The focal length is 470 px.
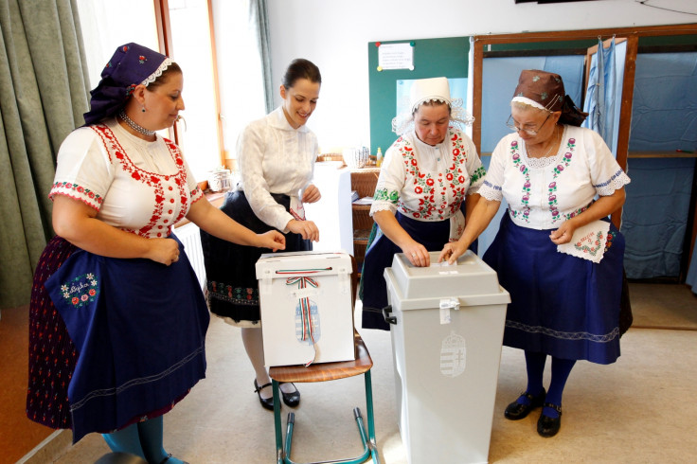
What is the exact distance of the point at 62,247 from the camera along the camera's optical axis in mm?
1350

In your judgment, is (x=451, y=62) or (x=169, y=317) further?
(x=451, y=62)

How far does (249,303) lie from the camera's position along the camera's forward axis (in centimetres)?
198

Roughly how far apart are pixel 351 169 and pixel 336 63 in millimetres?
904

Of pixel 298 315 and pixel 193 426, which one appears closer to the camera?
pixel 298 315

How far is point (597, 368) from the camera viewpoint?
2.53 meters

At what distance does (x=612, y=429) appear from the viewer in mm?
2016

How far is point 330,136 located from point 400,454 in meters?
2.78

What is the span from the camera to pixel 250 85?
377 centimetres

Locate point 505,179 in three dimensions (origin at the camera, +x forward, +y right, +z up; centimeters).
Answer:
(187, 62, 21)

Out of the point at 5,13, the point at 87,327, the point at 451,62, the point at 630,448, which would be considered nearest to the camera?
the point at 87,327

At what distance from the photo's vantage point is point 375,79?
3885 mm

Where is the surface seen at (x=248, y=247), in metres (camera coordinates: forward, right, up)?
(1.94, -0.41, -0.06)

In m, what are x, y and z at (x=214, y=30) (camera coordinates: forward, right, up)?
(3.71, -1.05, 1.58)

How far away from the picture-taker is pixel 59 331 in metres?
1.34

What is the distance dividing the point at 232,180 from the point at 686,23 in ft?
11.7

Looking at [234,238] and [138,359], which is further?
[234,238]

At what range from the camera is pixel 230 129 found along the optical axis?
3838 millimetres

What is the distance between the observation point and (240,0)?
3.65 metres

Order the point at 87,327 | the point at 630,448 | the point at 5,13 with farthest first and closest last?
1. the point at 630,448
2. the point at 5,13
3. the point at 87,327

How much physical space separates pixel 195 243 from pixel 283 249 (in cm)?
140

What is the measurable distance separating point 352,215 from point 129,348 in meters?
2.65

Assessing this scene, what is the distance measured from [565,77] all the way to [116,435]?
3.22 m
